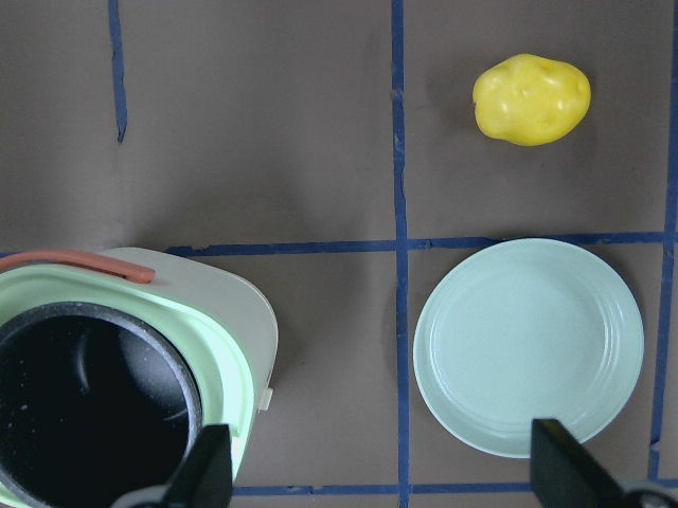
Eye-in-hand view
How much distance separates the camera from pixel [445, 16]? 413 millimetres
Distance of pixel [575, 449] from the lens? 126 millimetres
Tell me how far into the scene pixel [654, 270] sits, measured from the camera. 437 millimetres
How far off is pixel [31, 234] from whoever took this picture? 449 millimetres
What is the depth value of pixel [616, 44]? 411 millimetres
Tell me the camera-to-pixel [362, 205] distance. 437 millimetres
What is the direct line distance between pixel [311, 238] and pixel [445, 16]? 222 millimetres
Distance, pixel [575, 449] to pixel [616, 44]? 401 millimetres
